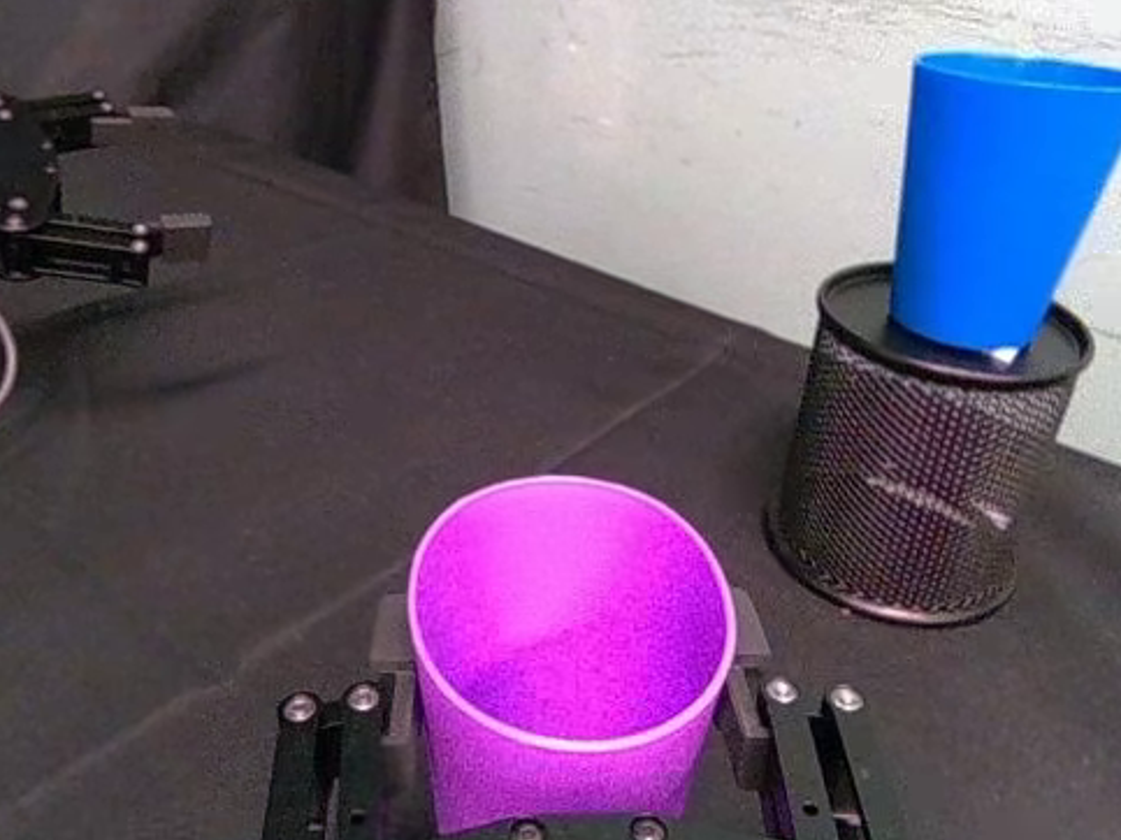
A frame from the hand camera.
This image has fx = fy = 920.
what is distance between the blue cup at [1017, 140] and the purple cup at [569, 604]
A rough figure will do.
About 18 cm apart.
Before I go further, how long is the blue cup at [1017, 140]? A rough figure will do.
My estimate is 9 cm.
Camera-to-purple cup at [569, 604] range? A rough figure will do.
Maybe 17 cm.
